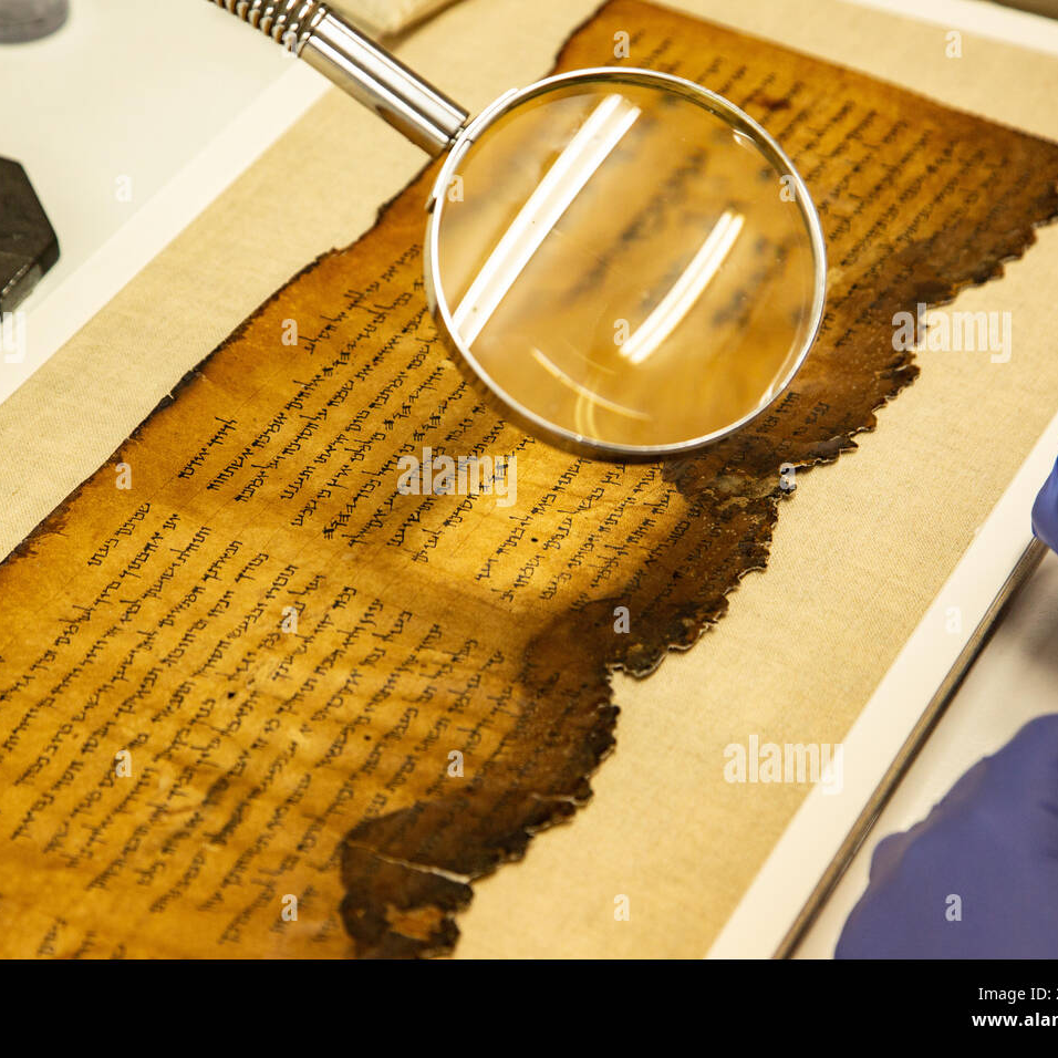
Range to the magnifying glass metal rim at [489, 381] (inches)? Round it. 19 in
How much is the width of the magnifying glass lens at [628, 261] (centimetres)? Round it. 10 cm
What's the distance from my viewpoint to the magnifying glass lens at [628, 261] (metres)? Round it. 0.52 m
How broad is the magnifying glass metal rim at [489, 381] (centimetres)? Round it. 10 cm
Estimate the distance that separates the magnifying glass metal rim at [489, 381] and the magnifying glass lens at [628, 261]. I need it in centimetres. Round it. 6 cm
